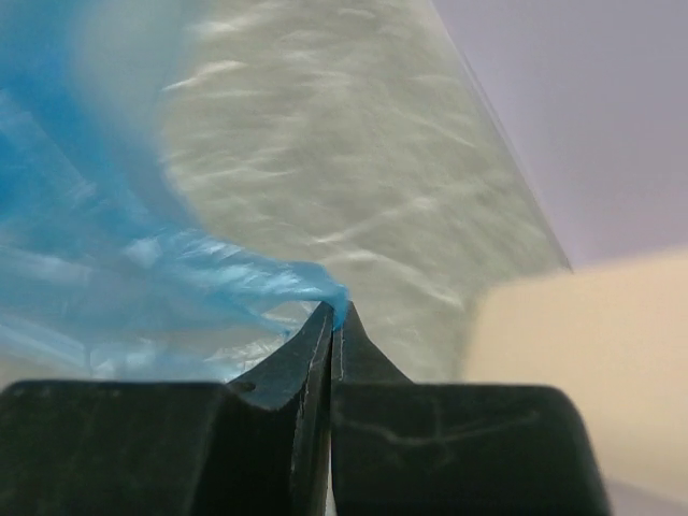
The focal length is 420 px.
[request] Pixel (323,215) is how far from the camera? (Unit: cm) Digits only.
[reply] 42.9
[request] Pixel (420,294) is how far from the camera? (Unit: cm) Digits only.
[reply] 47.4
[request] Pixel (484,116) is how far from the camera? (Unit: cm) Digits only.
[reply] 56.8
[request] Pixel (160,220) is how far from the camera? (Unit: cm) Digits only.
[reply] 35.1
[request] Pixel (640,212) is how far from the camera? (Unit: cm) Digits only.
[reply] 53.1
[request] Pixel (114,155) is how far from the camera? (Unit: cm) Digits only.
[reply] 34.3
